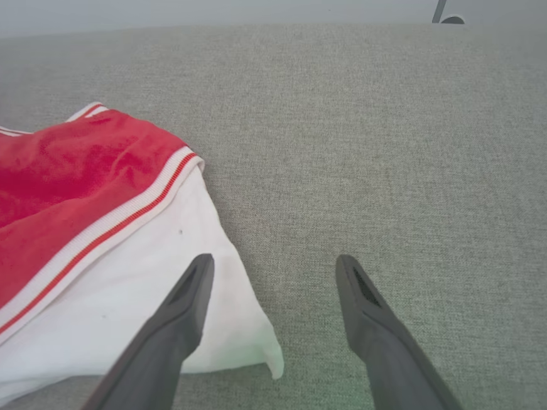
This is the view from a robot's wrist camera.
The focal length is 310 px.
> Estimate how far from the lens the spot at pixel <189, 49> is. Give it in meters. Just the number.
0.272
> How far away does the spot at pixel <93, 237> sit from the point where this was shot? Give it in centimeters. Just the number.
14.5
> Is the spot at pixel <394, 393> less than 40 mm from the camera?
no
